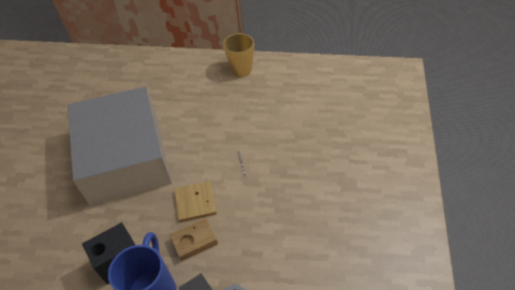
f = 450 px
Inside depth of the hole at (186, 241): 0.8 centimetres
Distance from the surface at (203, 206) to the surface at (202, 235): 6.0 centimetres
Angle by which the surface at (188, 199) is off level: 0 degrees
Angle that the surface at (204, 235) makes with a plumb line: 90 degrees
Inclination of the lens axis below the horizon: 50 degrees
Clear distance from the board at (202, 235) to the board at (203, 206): 1.1 centimetres
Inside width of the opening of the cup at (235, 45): 5.6 centimetres
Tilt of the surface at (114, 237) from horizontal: 0 degrees
